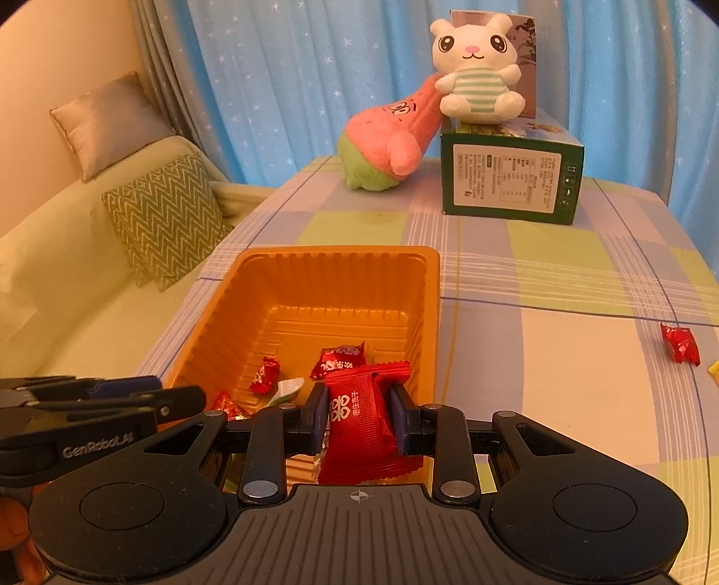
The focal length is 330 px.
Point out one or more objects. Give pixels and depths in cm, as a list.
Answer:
- orange tray [431, 288]: 28.1 cm
- red snack packet [364, 418]: 11.9 cm

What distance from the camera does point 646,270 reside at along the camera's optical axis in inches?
13.10

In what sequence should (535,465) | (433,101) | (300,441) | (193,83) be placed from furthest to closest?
(193,83), (433,101), (300,441), (535,465)

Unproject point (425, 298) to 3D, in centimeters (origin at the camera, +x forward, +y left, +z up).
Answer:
(27.4, -5.5, 1.1)

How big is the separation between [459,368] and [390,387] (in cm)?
18.2

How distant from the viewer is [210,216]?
1115 mm

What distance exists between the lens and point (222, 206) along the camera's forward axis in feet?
3.973

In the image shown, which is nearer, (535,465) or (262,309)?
(535,465)

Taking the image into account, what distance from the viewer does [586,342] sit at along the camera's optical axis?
285mm

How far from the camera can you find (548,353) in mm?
286

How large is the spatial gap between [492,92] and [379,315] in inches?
13.01

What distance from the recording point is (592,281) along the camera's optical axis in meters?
0.338

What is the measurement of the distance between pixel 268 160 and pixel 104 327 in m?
0.867

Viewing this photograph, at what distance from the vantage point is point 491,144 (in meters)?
0.378

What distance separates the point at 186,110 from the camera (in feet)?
3.567

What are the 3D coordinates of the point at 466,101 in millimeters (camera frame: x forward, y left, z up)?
(365, -143, 276)

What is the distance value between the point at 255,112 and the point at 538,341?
3.843 feet

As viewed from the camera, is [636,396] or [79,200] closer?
[636,396]
